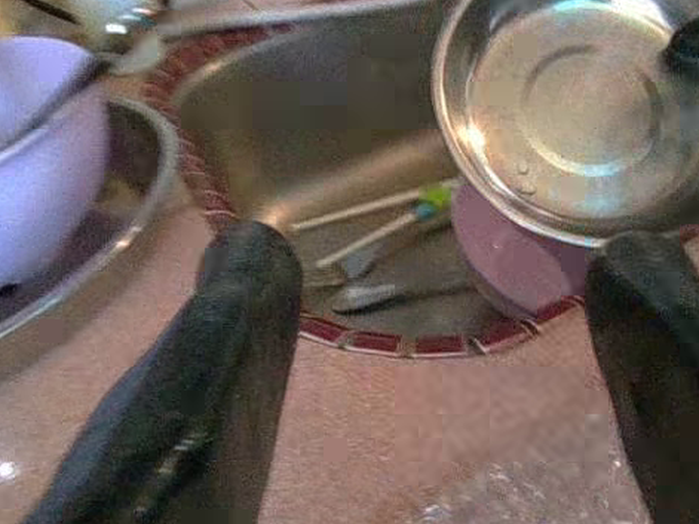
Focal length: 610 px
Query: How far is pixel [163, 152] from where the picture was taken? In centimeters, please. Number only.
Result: 25.0
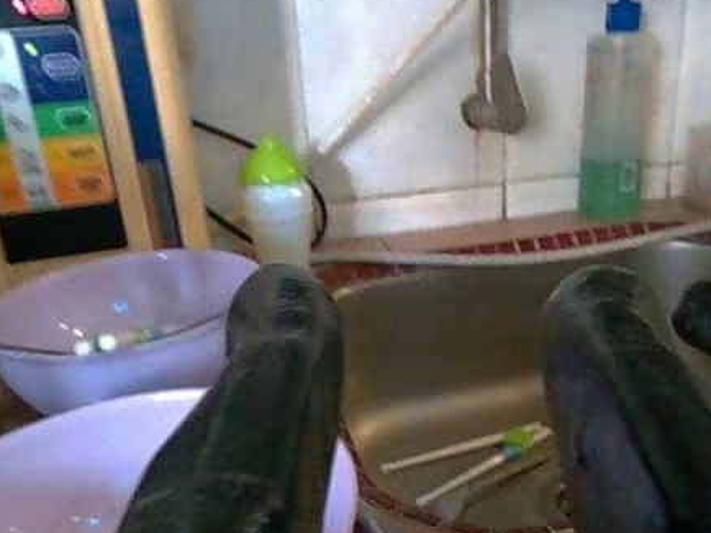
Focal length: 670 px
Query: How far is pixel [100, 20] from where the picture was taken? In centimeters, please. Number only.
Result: 38.4
